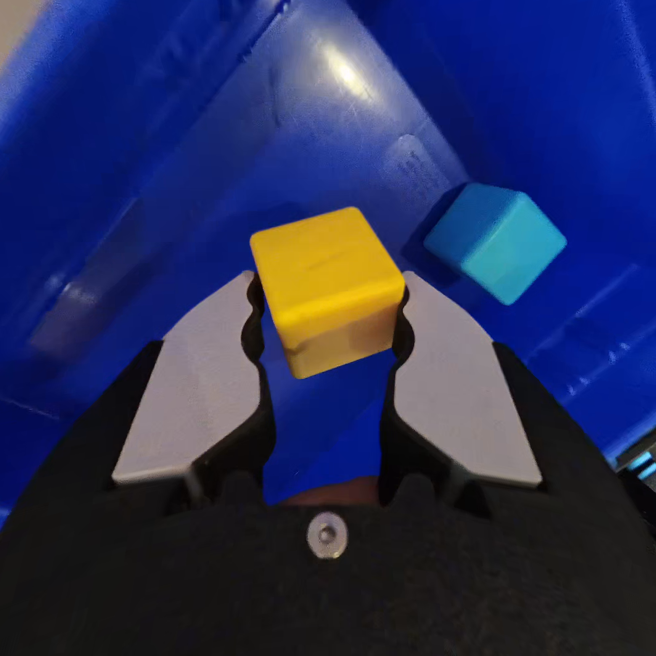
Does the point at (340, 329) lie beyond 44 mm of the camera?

Yes

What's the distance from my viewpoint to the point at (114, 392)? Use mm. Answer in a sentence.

Measured from the camera, the point at (114, 392) is 77 mm away.

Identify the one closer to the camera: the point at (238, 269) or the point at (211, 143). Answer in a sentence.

Comparing the point at (238, 269) with the point at (211, 143), the nearer to the camera is the point at (211, 143).

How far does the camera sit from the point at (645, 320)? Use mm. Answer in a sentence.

From the viewpoint of this photo, the point at (645, 320) is 153 mm away.

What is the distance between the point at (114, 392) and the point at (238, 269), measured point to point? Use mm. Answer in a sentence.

The real-world distance between the point at (114, 392) and the point at (238, 269) is approximately 103 mm.

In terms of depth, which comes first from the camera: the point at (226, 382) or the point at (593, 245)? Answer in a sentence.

Measured from the camera, the closer of the point at (226, 382) and the point at (593, 245) is the point at (226, 382).

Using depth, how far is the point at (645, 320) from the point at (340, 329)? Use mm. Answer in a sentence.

Measured point to point, the point at (645, 320) and the point at (340, 329) are 147 mm apart.

